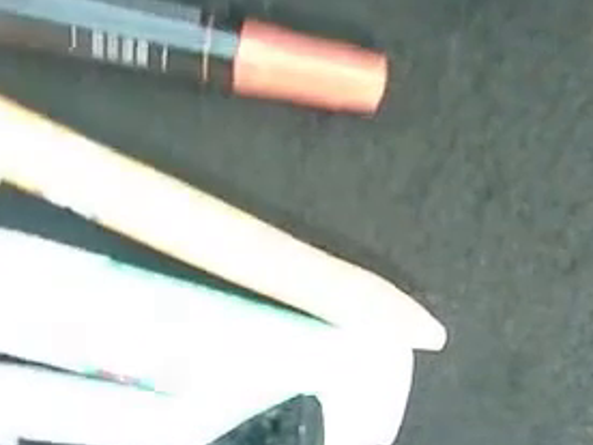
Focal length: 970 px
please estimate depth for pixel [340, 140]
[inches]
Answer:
Roughly 7.3 in.
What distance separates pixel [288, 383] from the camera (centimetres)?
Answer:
Maybe 19.2 cm.
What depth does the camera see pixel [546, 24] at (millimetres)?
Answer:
Roughly 176 mm.
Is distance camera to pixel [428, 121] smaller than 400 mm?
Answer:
yep
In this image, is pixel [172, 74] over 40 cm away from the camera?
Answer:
nope
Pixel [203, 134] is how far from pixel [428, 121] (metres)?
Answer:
Estimated: 0.043 m.
